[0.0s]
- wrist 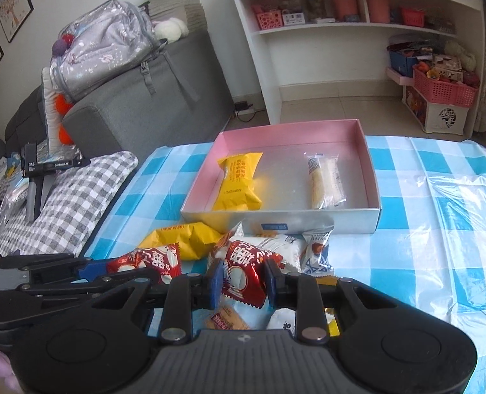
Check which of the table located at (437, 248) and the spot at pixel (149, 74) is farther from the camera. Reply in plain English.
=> Of the table located at (437, 248) and the spot at pixel (149, 74), the one sitting further away is the spot at pixel (149, 74).
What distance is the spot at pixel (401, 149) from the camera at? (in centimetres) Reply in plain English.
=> Judging by eye, the spot at pixel (401, 149) is 33.9 cm from the camera.
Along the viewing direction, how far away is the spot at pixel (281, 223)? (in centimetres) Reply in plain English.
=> Judging by eye, the spot at pixel (281, 223) is 27.6 cm from the camera.
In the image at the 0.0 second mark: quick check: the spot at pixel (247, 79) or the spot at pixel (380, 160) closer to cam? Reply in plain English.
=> Of the two, the spot at pixel (247, 79) and the spot at pixel (380, 160), the one nearest the camera is the spot at pixel (380, 160).
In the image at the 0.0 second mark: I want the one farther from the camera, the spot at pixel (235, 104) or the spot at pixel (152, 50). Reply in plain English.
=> Of the two, the spot at pixel (235, 104) and the spot at pixel (152, 50), the farther is the spot at pixel (235, 104).
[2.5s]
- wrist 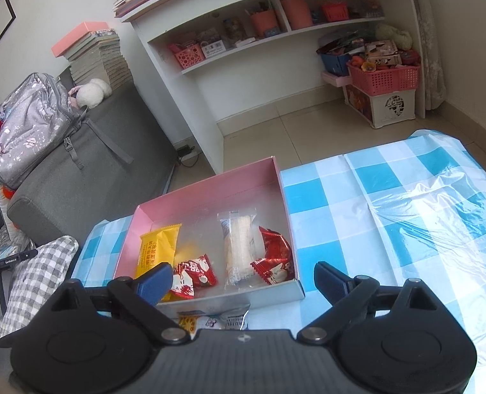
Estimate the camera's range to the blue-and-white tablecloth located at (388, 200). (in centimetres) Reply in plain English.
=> The blue-and-white tablecloth located at (388, 200) appears at a camera distance of 26.1 cm.
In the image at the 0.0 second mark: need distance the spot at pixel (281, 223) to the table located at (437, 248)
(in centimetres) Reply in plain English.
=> The direct distance between the spot at pixel (281, 223) and the table located at (437, 248) works out to 20.1 cm.
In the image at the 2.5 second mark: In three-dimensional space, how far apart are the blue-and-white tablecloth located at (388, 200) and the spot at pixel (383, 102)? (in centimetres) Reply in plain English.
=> The distance separating the blue-and-white tablecloth located at (388, 200) and the spot at pixel (383, 102) is roughly 76.8 cm.
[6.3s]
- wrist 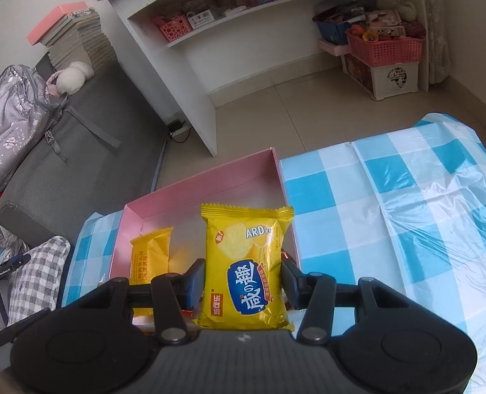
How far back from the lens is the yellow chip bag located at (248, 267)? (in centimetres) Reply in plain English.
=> The camera is separated from the yellow chip bag located at (248, 267) by 12.6 cm.
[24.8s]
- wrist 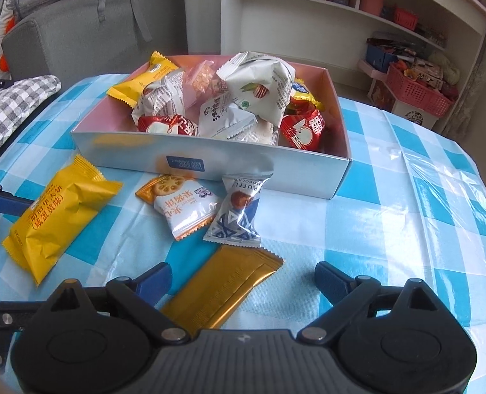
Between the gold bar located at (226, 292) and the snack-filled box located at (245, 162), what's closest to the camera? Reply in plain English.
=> Of the gold bar located at (226, 292) and the snack-filled box located at (245, 162), nearest the camera position is the gold bar.
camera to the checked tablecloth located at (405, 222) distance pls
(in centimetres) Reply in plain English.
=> Seen from the camera, the checked tablecloth located at (405, 222) lies at a depth of 18.1 cm.
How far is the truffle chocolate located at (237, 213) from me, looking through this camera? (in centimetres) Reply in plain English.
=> The estimated depth of the truffle chocolate located at (237, 213) from the camera is 15.7 cm.
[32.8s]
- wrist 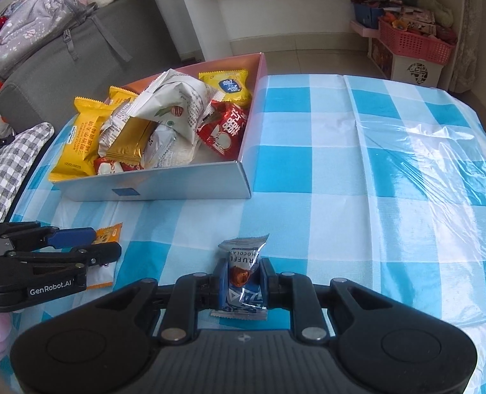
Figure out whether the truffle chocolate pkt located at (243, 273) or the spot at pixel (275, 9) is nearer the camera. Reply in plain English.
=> Looking at the spot at pixel (275, 9) and the truffle chocolate pkt located at (243, 273), the camera sits closer to the truffle chocolate pkt located at (243, 273).
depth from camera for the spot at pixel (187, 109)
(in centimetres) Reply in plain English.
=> Seen from the camera, the spot at pixel (187, 109) lies at a depth of 20.0 cm.
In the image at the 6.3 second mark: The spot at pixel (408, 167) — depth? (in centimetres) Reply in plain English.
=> The estimated depth of the spot at pixel (408, 167) from the camera is 25.0 cm.
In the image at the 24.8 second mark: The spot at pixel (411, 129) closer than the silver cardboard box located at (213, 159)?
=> no
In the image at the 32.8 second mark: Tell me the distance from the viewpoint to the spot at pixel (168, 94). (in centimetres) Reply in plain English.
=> The picture puts the spot at pixel (168, 94) at a depth of 18.8 cm.
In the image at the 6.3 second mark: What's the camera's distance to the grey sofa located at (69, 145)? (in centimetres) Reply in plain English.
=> Along the camera's viewing axis, the grey sofa located at (69, 145) is 52.3 cm out.
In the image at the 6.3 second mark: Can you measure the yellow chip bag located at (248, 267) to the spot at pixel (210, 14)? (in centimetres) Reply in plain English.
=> Straight-line distance, the yellow chip bag located at (248, 267) to the spot at pixel (210, 14): 97.0 cm.
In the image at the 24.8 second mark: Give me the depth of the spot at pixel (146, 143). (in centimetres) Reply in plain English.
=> Relative to the camera, the spot at pixel (146, 143) sits at a depth of 17.7 cm.
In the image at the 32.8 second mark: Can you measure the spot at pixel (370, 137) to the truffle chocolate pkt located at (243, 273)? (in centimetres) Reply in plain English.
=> The straight-line distance between the spot at pixel (370, 137) and the truffle chocolate pkt located at (243, 273) is 18.5 cm.
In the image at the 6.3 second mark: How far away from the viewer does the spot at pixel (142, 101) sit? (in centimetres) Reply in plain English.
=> The distance between the lens and the spot at pixel (142, 101) is 96.1 cm.
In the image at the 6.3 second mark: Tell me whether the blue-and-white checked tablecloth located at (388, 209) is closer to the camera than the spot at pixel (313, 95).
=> yes
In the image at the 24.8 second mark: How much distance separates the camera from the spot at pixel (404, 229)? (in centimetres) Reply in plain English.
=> The camera's distance to the spot at pixel (404, 229) comes out to 17.6 cm.
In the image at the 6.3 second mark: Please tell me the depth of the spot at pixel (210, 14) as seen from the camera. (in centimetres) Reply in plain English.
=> In camera coordinates, the spot at pixel (210, 14) has a depth of 72.3 cm.
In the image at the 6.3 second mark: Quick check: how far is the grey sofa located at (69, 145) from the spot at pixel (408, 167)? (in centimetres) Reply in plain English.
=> The 3D distance between the grey sofa located at (69, 145) and the spot at pixel (408, 167) comes to 75.1 cm.
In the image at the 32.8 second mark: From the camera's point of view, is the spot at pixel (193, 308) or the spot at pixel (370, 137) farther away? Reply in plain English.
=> Of the spot at pixel (370, 137) and the spot at pixel (193, 308), the camera is farther from the spot at pixel (370, 137).
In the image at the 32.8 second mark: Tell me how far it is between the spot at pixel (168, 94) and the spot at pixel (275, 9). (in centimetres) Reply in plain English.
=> The distance of the spot at pixel (168, 94) from the spot at pixel (275, 9) is about 107.0 cm.
